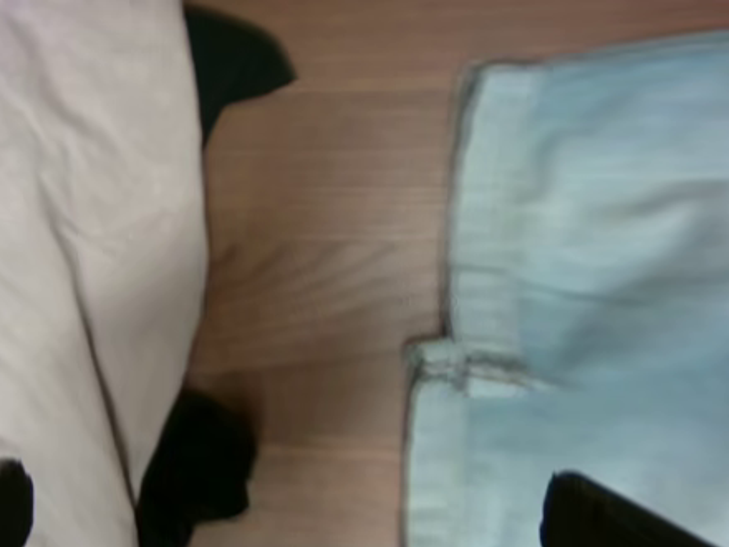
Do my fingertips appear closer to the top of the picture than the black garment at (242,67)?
No.
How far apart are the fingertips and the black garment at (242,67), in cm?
Roughly 28.0 cm.
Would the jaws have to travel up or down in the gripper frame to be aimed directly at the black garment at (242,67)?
Up.
